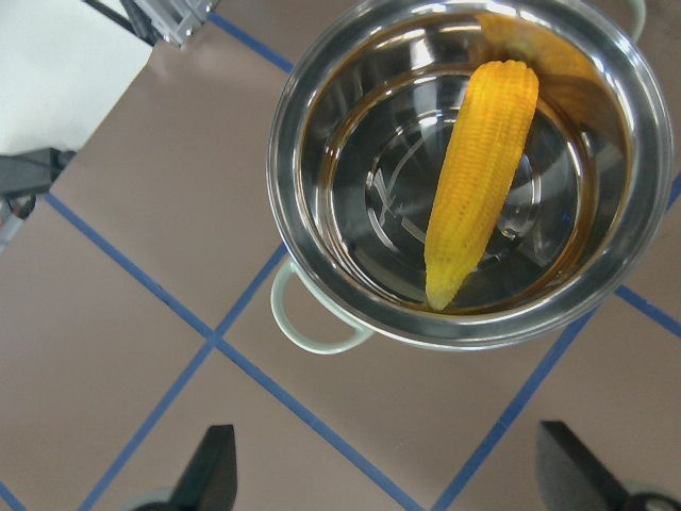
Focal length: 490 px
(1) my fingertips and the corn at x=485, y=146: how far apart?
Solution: 23.6 cm
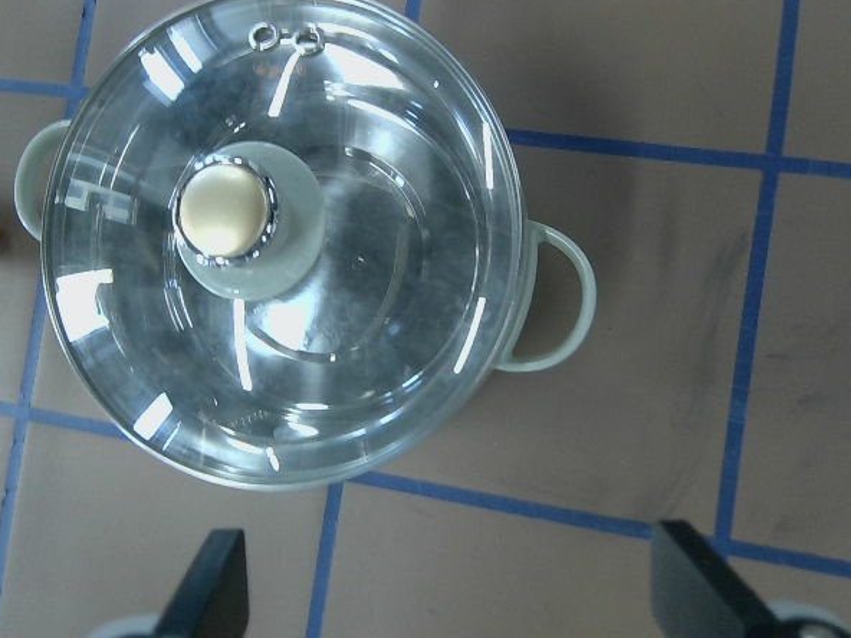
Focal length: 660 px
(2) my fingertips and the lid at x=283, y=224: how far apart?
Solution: 14.8 cm
